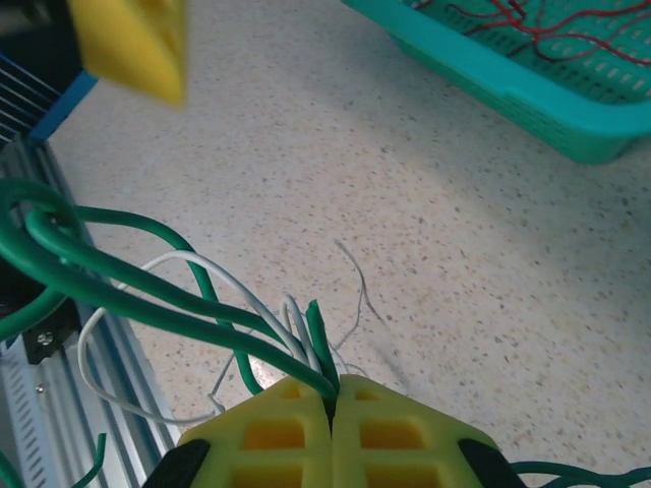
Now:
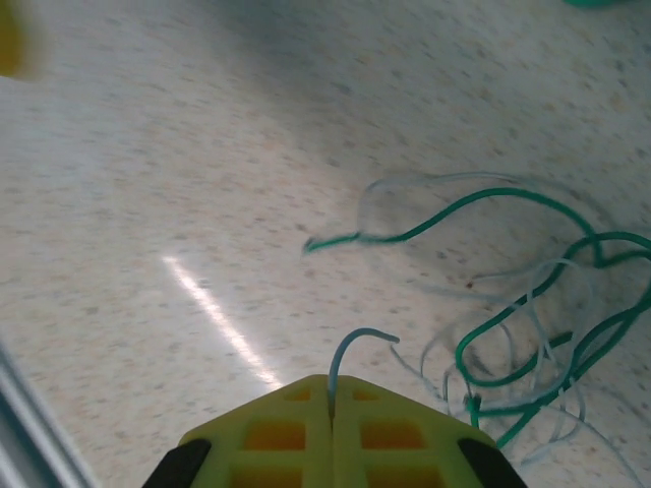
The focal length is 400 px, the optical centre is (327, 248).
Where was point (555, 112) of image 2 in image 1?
[579, 234]
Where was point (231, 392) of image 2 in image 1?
hidden
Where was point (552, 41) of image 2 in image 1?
[571, 185]
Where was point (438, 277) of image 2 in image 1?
[496, 357]
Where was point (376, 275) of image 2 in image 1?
[447, 354]
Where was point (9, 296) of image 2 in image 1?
[173, 364]
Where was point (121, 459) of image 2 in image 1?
out of view
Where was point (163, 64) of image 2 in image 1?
[295, 205]
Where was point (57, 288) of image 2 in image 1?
[207, 359]
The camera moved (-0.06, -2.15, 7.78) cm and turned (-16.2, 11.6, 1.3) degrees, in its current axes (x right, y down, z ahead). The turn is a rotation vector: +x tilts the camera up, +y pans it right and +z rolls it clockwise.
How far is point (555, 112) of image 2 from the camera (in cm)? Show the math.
In image 1: (579, 234)
Lens distortion: small
With the camera's turn undone = (579, 234) rotated by (16.2, -11.6, -1.3) degrees = (485, 119)
Shift in x = 485 - 555 = -70 px
Pixels from centre = 485 - 327 = 158 px
Depth = (focal length · move right - pixels from centre · move ahead) / shift = (400 · (-0.06) - 158 · 7.78) / (-70) = (-24 - 1229.24) / (-70) = -1253.24 / (-70) = 17.9 cm
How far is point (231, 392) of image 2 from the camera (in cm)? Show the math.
In image 1: hidden, so can't triangulate
Depth ≈ 21.0 cm
